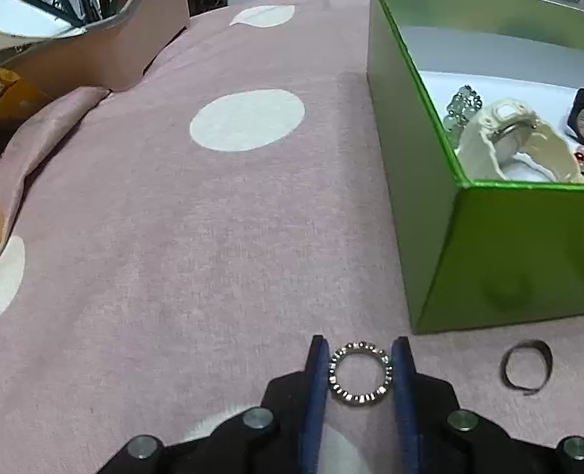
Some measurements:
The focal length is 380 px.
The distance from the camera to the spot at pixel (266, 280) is 151 mm.
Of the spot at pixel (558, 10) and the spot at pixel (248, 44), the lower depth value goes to the spot at pixel (558, 10).
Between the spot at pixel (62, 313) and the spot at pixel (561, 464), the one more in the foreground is the spot at pixel (561, 464).
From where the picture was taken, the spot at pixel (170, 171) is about 203 mm away.
